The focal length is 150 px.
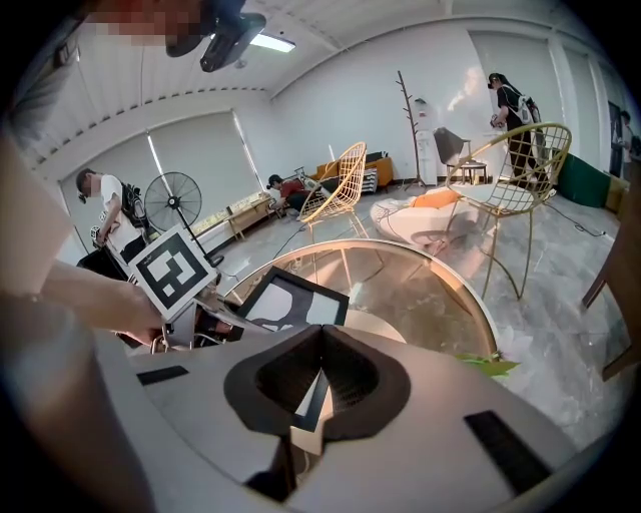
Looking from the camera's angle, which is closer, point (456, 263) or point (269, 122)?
point (456, 263)

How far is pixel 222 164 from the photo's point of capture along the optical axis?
2459 millimetres

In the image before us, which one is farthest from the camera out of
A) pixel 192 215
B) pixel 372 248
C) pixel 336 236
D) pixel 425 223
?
pixel 192 215

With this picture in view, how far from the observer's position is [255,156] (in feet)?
9.369

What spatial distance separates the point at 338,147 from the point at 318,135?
52.6 centimetres

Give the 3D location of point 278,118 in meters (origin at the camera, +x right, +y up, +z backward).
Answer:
(-1.034, 3.215, -2.976)

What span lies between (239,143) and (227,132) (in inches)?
13.72

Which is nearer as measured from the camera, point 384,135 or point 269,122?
point 384,135

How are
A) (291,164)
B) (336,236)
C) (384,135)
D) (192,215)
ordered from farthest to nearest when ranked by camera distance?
(291,164), (384,135), (192,215), (336,236)

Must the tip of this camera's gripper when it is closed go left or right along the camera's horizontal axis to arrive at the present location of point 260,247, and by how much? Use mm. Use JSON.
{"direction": "left", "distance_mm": 789}

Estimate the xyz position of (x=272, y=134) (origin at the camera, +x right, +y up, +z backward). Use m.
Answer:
(-1.131, 2.698, -2.986)

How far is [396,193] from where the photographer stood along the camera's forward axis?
2100 millimetres

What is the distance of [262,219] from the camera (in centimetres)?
315.5

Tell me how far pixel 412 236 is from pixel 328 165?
2.783 meters

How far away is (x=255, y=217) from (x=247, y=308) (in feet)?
10.272

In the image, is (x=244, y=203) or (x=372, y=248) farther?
(x=244, y=203)

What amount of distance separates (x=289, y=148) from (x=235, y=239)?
2569mm

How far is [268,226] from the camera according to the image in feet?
8.766

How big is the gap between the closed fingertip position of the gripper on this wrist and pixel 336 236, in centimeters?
142.7

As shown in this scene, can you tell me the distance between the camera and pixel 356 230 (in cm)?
146.7

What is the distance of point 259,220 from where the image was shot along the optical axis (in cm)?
311.4

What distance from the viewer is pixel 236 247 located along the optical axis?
90.06 inches

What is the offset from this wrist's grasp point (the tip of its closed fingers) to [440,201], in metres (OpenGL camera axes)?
(0.768, 0.354, -0.690)

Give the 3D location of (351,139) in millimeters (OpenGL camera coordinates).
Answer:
(586, 2126, -2542)

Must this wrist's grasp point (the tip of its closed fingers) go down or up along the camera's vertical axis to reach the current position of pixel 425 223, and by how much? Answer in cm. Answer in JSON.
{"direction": "up", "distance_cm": 18.8}

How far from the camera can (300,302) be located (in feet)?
0.690

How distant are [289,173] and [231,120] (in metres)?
1.825
